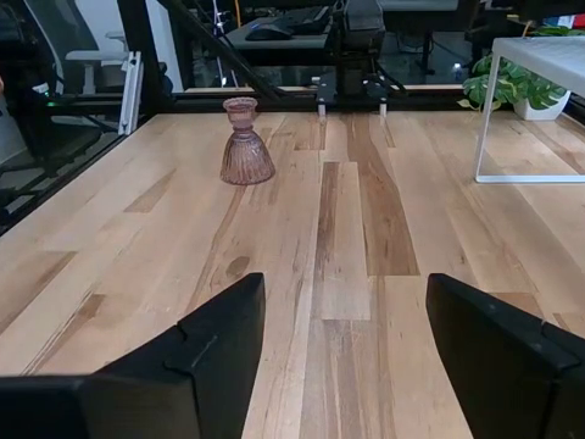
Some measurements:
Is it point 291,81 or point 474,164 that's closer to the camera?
point 474,164
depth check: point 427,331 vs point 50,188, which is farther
point 50,188
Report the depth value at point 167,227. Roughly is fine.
41 centimeters
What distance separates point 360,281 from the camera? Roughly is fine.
32 centimeters
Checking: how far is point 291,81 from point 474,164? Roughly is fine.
55 centimeters
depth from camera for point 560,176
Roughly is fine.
45 centimeters
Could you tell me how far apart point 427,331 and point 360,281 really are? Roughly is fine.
7 centimeters
